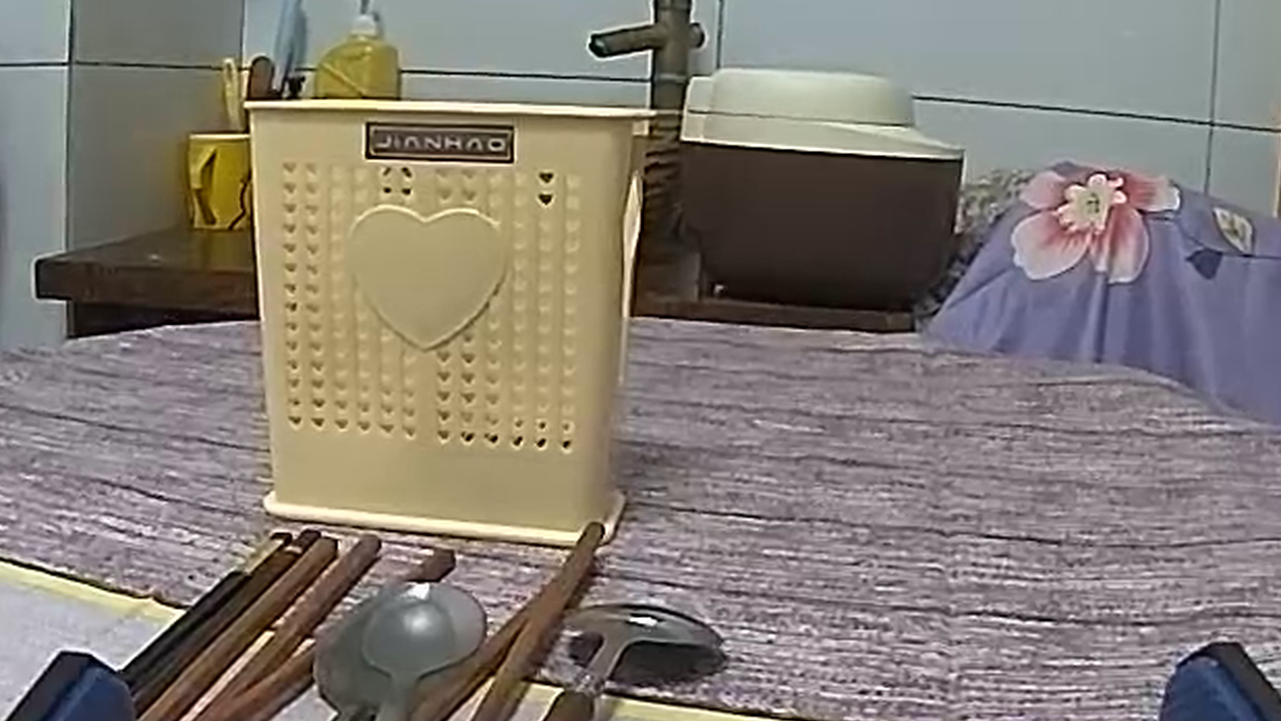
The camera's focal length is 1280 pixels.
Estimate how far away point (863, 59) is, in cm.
144.9
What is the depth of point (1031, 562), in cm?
44.5
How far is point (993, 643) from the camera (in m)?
0.375
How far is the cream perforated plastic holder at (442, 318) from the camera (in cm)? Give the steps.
True size ≈ 13.3 cm
Edge pixels: (262, 313), (624, 328)
Size in pixels = sqrt((624 - 262)^2 + (328 - 313)^2) = 362 px
Depth = focal length * true size / size in pixels = 1280 * 13.3 / 362 = 47.0 cm
